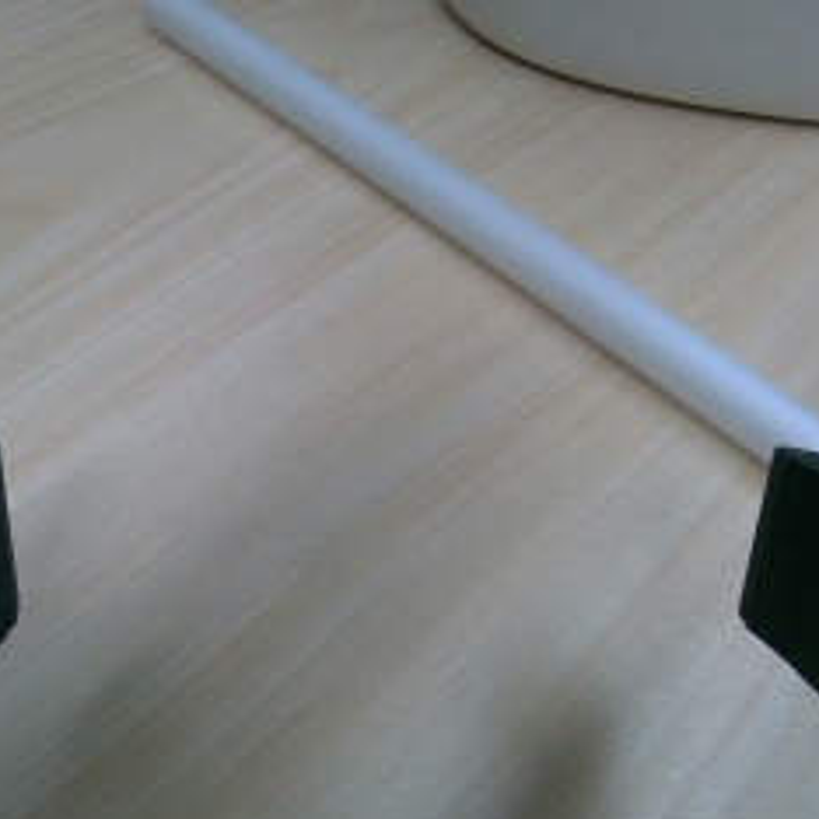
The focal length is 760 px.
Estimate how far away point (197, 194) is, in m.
0.17
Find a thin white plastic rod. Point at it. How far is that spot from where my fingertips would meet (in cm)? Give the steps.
Where the fingertips would meet: at (380, 463), depth ≈ 11.2 cm
Thin white plastic rod: at (694, 372), depth ≈ 14.2 cm
Ahead = object depth − fingertip depth = 14.2 − 11.2 = 3.0 cm
Right of the fingertips ≈ 6.2 cm
Down from the fingertips ≈ -1.5 cm
Distance = √(ahead² + right² + down²) = √(3.0² + 6.2² + (-1.5)²) = 7.0 cm
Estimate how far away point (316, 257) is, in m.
0.16
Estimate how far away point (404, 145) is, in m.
0.17
